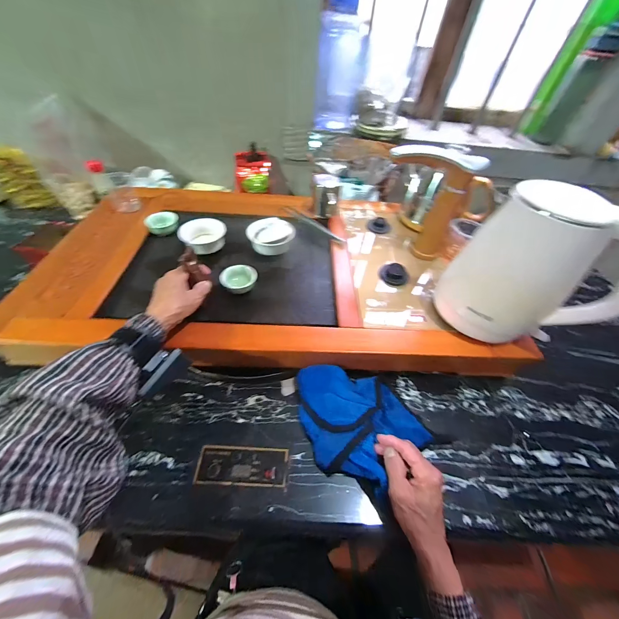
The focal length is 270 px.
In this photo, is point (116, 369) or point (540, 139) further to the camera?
point (540, 139)

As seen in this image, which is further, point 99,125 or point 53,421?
point 99,125

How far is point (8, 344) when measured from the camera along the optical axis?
375mm

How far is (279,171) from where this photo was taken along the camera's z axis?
2.506ft

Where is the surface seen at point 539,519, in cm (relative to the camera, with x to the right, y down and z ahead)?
(30.0, 27.5, 34.6)

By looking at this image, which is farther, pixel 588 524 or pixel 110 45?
pixel 110 45

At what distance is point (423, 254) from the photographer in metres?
0.560

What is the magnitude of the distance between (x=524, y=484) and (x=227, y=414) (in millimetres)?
436

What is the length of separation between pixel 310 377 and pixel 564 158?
923mm

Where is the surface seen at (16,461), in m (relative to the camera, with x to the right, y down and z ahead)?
(-0.224, 0.116, 0.203)

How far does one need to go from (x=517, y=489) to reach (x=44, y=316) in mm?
726

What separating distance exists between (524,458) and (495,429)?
4.9cm

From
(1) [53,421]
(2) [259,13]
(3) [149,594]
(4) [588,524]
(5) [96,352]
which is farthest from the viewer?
(2) [259,13]

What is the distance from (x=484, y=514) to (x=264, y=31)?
971 mm

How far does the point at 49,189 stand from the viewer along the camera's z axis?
680 millimetres

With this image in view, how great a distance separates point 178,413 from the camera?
400 millimetres

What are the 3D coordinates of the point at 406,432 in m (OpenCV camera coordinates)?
(0.143, 0.183, 0.394)

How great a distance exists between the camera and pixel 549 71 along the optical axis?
0.701 m

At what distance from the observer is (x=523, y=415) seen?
435 mm

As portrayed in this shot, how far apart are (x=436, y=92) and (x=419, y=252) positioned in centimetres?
55.4

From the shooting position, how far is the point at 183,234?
19.94 inches

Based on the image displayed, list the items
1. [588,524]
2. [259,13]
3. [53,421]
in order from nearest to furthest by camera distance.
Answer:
[53,421] → [588,524] → [259,13]

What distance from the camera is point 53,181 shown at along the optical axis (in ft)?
2.212
